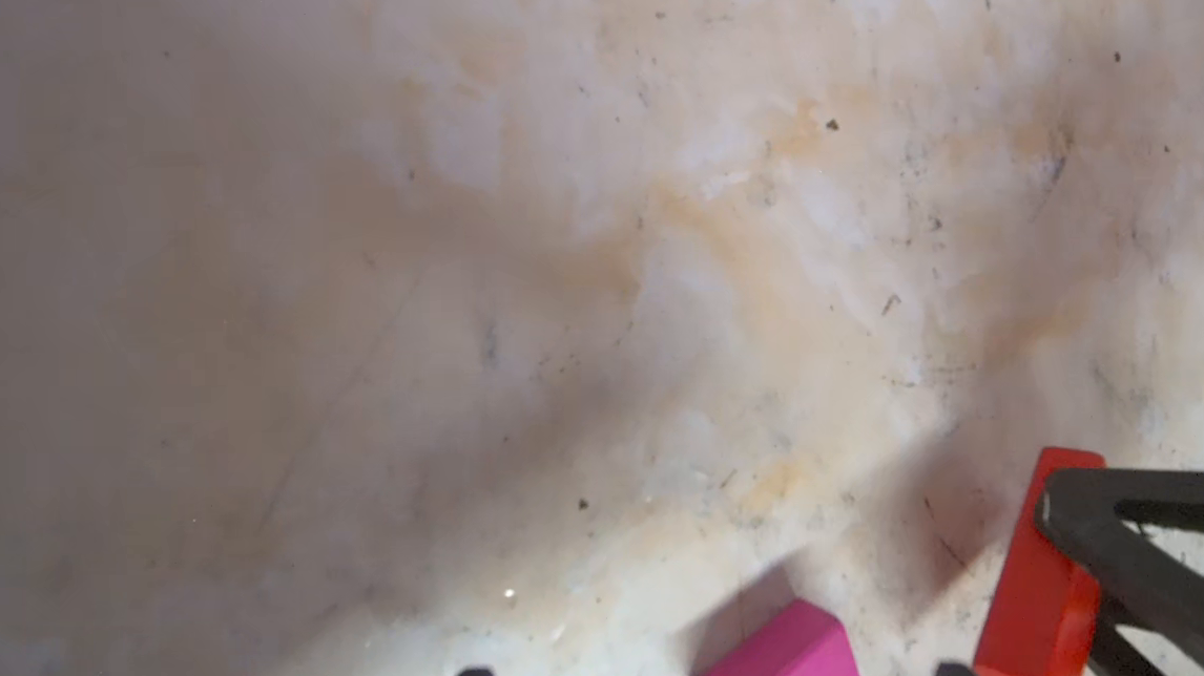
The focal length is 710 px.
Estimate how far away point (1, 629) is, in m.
0.09
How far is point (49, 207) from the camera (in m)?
0.09
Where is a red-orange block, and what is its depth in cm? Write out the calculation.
Position in the image: (1031, 658)
Edge pixels: (996, 591), (1096, 614)
Size in the image = √((1096 − 996)² + (614 − 591)²) = 103 px
Actual size ≈ 2.3 cm
Distance = focal length × actual size / size in the image = 710 × 2.3 / 103 = 15.9 cm
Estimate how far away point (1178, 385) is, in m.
0.25
